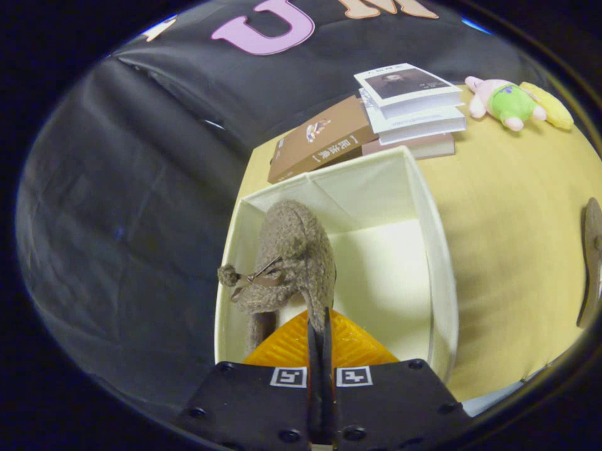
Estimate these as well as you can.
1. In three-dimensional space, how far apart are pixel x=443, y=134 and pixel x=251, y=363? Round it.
41 centimeters
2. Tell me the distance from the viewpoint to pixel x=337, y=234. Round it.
31 centimeters
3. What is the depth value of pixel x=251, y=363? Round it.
8 centimeters
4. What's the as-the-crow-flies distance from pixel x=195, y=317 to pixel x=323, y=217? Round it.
55 centimeters
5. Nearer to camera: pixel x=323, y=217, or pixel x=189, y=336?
pixel x=323, y=217
